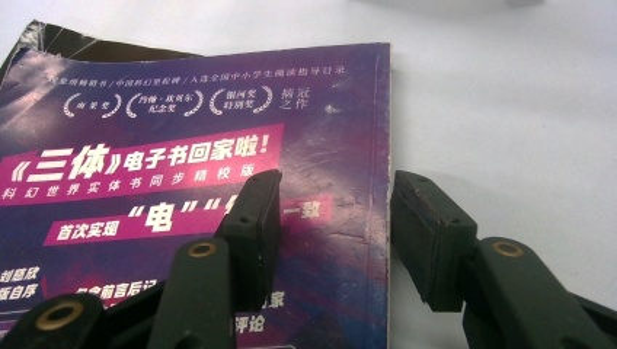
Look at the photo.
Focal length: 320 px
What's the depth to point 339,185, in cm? approx. 9.6 centimetres
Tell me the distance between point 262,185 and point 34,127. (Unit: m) approx. 0.132 metres
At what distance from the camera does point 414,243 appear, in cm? approx. 8.0 centimetres
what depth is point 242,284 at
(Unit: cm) approx. 7.2 centimetres
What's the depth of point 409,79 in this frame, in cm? approx. 14.1 centimetres
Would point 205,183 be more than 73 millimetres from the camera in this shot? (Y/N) Y
